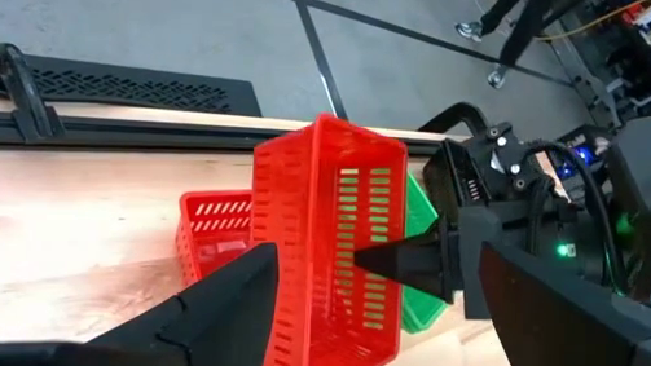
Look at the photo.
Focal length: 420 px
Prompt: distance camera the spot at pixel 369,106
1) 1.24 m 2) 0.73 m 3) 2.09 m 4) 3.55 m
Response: 3) 2.09 m

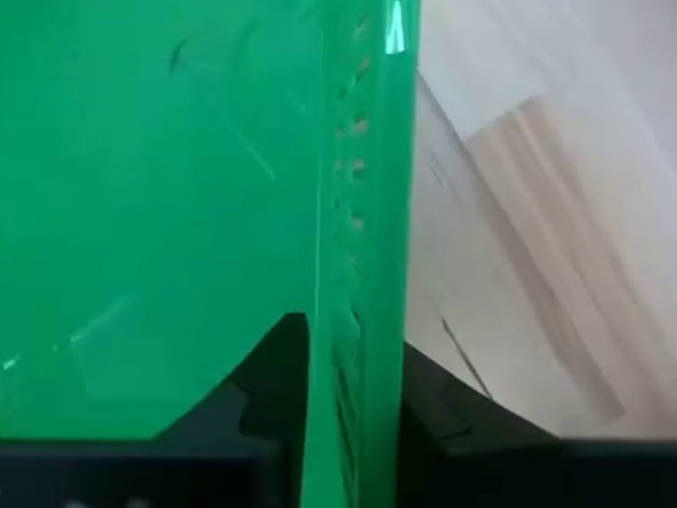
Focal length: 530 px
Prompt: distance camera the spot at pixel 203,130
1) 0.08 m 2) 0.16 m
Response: 2) 0.16 m

